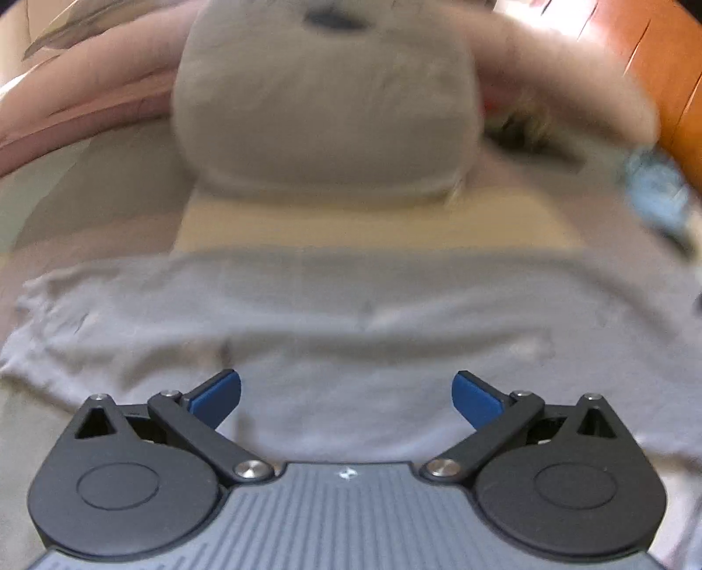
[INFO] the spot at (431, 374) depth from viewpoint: 17.4 cm
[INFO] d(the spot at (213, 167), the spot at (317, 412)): 20.9 cm
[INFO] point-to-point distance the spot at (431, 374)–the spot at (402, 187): 15.7 cm
